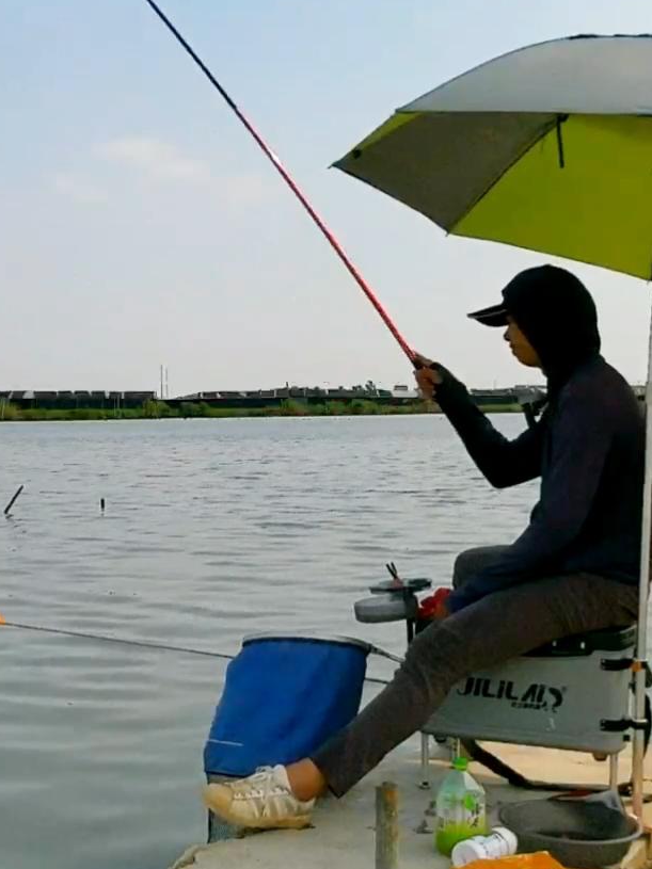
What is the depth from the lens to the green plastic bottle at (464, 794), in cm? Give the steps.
Edge pixels: (457, 746), (462, 841)
Real span across the line of sight: about 30.0 cm
Span in pixels = sqrt((462 - 457)^2 + (841 - 746)^2) = 95 px
Focal length: about 1480 px
Depth = focal length * real span / span in pixels = 1480 * 30.0 / 95 = 467.4 cm
